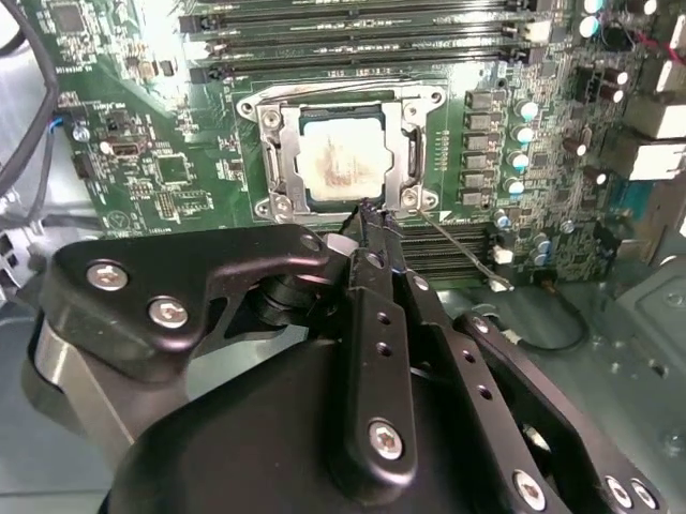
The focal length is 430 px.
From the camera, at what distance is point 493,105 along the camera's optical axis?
0.692 ft

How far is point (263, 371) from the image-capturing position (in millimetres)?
74

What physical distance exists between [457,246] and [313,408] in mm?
198

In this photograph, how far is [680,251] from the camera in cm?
20.8

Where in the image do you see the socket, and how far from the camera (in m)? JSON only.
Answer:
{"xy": [257, 107], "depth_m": 0.208}

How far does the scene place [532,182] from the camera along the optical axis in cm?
23.3

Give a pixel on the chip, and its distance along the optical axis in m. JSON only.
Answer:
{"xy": [341, 161], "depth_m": 0.218}

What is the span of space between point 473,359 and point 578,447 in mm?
26

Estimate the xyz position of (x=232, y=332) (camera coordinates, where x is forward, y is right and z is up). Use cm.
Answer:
(10.0, -2.6, -1.8)

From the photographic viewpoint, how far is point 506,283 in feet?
0.805

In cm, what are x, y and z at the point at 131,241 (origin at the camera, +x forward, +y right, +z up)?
(7.9, -3.9, 0.3)

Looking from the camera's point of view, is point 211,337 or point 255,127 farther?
point 255,127

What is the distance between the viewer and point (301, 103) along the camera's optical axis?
20.7 centimetres

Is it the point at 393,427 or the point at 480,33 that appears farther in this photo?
the point at 480,33

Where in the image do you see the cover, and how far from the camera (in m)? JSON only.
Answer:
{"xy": [411, 150], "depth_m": 0.217}

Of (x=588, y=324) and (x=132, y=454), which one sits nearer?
(x=132, y=454)

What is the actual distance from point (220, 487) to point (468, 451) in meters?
0.042

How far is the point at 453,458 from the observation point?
0.073m

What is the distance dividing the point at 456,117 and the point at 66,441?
0.790 feet

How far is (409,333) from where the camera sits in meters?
0.108
